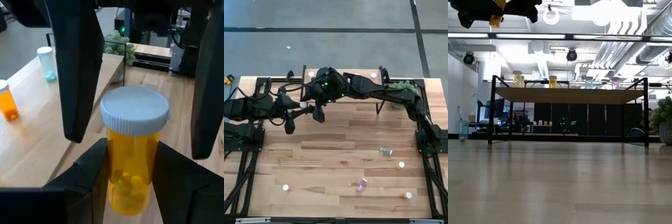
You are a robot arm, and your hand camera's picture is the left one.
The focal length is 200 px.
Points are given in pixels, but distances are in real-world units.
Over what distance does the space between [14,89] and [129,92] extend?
0.342m

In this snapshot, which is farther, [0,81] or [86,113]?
[0,81]

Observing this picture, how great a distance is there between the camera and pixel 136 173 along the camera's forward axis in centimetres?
9.3

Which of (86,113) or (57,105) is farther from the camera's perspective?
(57,105)

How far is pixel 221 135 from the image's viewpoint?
0.471 metres

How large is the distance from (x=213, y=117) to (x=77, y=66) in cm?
6.1

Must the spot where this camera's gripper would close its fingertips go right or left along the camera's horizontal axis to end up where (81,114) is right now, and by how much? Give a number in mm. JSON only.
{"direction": "left", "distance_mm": 26}

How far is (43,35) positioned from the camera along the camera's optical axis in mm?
2961

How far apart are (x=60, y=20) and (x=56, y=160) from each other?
21.1cm

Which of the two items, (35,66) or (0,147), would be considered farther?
(35,66)

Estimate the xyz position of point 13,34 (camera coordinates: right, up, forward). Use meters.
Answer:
(-1.470, 1.155, 3.007)

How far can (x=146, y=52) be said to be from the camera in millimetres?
767

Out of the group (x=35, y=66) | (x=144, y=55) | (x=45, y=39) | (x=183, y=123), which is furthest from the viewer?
(x=45, y=39)

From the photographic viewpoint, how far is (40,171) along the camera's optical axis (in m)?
0.250

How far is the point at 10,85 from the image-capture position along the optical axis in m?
0.384

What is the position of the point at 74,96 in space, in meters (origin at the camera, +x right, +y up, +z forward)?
(-0.017, 0.007, 0.090)

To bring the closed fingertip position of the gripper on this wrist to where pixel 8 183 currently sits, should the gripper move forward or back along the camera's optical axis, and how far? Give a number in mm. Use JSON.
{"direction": "forward", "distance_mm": 129}

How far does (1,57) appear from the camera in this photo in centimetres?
250.3

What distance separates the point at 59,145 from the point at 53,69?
17.3 cm

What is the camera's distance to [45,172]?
249 millimetres

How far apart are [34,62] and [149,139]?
16.81 inches

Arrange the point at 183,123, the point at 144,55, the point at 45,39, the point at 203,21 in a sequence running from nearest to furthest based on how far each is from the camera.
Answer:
the point at 183,123
the point at 203,21
the point at 144,55
the point at 45,39

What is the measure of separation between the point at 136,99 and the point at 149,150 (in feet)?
0.075

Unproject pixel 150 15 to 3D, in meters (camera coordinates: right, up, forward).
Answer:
(0.020, 0.050, 0.105)

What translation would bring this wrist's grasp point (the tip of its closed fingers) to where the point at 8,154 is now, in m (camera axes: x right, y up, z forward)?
(-0.149, -0.036, 0.160)

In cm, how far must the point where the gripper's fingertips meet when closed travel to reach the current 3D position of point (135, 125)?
3.5

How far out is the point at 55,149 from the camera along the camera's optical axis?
0.274 meters
